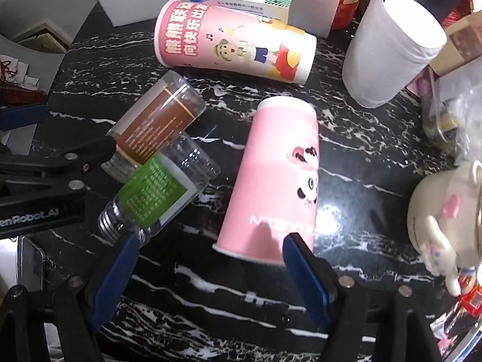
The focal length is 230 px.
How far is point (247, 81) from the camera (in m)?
0.26
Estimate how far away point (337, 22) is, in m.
0.21
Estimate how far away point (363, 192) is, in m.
0.21
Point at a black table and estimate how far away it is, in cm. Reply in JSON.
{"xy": [378, 154], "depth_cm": 21.1}
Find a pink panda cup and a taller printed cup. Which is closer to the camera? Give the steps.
Pink panda cup: pixel (280, 176), depth ≈ 16.1 cm
Taller printed cup: pixel (234, 41), depth ≈ 19.5 cm
Compare the depths: 16.1 < 19.5
Answer: pink panda cup
